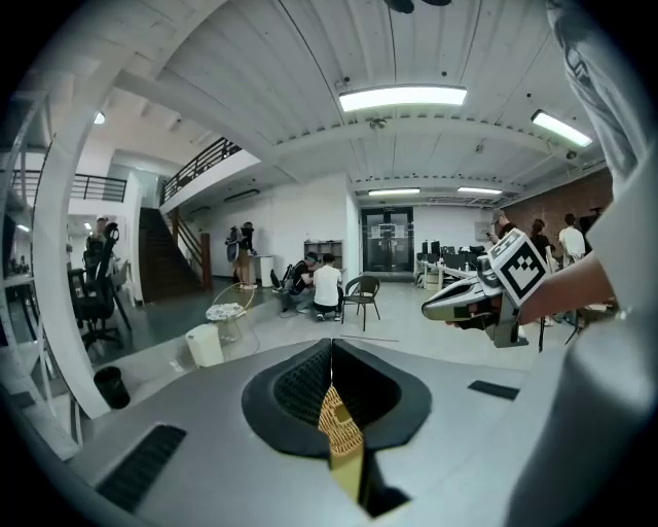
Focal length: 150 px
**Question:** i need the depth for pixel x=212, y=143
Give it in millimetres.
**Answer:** Around 2956 millimetres

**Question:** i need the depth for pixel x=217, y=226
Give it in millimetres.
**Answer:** Around 4297 millimetres

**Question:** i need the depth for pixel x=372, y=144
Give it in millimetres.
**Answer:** Around 2218 millimetres

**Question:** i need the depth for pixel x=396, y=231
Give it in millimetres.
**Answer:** Around 4879 millimetres

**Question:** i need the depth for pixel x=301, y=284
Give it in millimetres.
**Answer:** Around 2558 millimetres

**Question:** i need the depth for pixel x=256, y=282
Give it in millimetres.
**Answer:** Around 3854 millimetres

